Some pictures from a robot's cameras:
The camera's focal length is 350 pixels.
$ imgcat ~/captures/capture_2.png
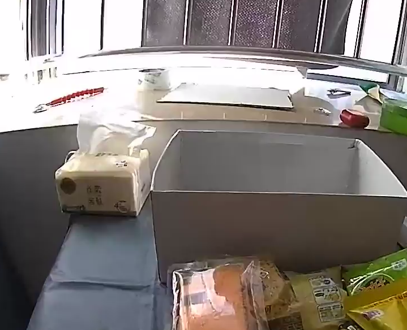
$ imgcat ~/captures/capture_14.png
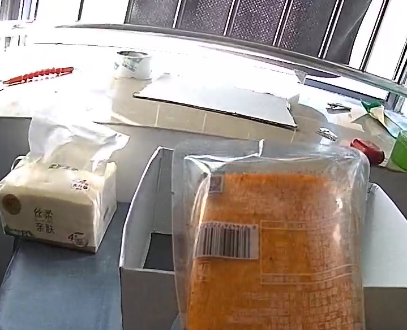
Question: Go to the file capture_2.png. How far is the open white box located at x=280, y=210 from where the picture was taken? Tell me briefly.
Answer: Looks like 34.2 centimetres.

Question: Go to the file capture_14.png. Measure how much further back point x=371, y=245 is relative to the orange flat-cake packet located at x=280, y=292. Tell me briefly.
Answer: 30.2 centimetres more distance.

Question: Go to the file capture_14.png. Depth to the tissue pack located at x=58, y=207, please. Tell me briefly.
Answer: 36.7 centimetres or so.

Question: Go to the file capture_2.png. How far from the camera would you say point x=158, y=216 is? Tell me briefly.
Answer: 34.9 centimetres from the camera.

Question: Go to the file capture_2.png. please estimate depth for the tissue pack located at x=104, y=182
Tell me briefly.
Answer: Somewhere near 50.3 centimetres.

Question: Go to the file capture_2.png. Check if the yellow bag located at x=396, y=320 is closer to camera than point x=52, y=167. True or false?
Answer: True

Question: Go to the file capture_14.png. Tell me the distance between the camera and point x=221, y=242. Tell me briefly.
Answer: 11.1 centimetres from the camera.

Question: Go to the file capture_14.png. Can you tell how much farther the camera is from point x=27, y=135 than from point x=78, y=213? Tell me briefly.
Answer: Approximately 7.6 centimetres.

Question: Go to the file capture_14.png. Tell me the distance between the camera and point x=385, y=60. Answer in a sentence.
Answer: It's 90.2 centimetres away.

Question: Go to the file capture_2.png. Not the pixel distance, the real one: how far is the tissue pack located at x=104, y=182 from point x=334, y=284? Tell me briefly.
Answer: Straight line: 35.0 centimetres.

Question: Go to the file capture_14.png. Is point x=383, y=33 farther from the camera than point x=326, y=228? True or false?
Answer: True

